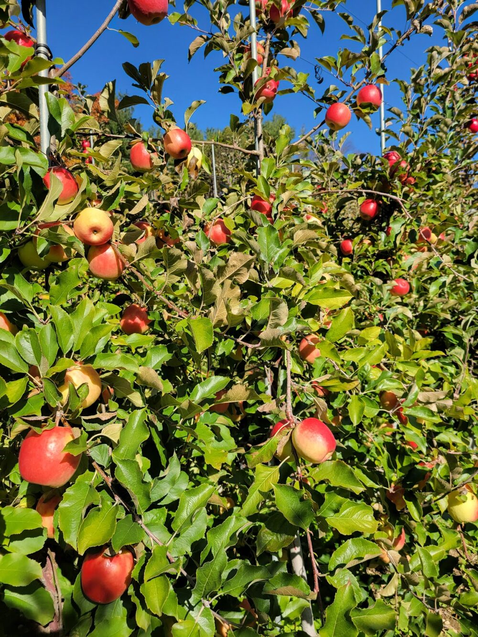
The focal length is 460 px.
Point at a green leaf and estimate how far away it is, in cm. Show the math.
Pixel: (97, 527)
Edges: (79, 553), (114, 506)
Span in the image = sqrt((114 - 79)**2 + (553 - 506)**2) = 59 px
True span ~ 7.0 cm
Depth = focal length * true span / span in the image = 460 * 7.0 / 59 = 54.6 cm
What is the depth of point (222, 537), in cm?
60.7
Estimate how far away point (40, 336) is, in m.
0.62
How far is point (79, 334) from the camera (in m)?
0.66
